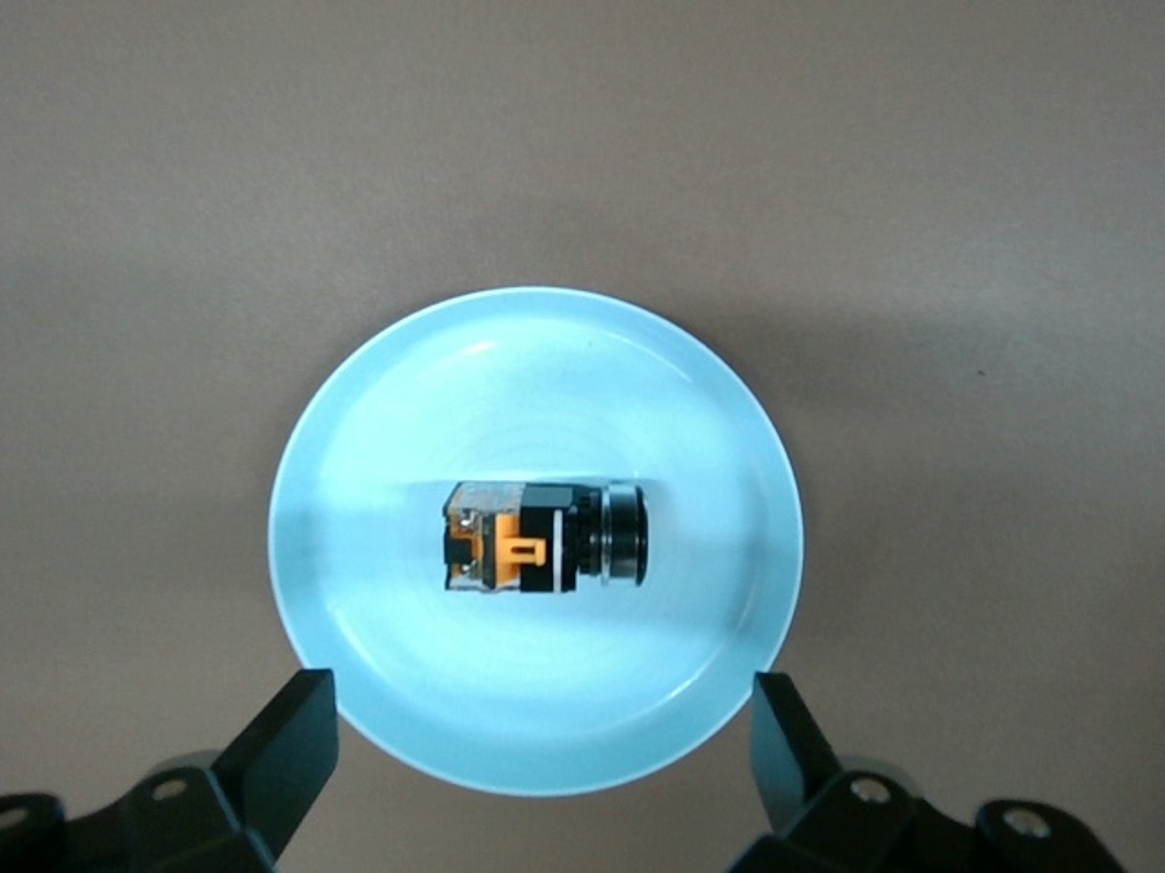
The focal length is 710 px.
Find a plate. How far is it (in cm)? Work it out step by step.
Position in the image: (366, 457)
Edges: (268, 541), (803, 541)
Apparent size = 803 - 268 = 535 px
True size: about 18.5 cm
Distance from the camera = focal length * true size / apparent size = 710 * 18.5 / 535 = 24.6 cm
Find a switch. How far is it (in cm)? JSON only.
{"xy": [545, 541], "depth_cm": 22.5}
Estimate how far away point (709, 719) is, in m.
0.260
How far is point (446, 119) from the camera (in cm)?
23.6
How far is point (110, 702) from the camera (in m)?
0.274
